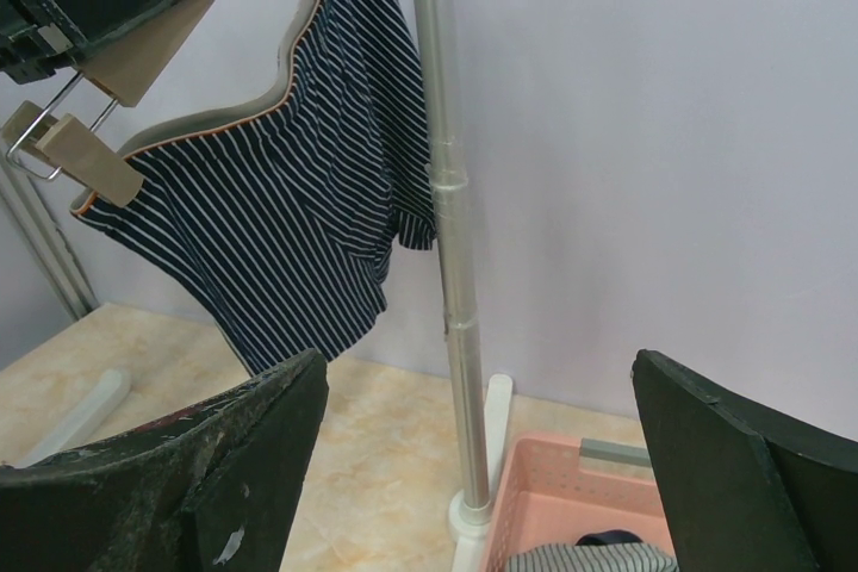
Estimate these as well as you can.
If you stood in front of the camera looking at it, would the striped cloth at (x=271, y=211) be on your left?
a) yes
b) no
b
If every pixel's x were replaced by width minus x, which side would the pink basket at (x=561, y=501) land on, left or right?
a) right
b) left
b
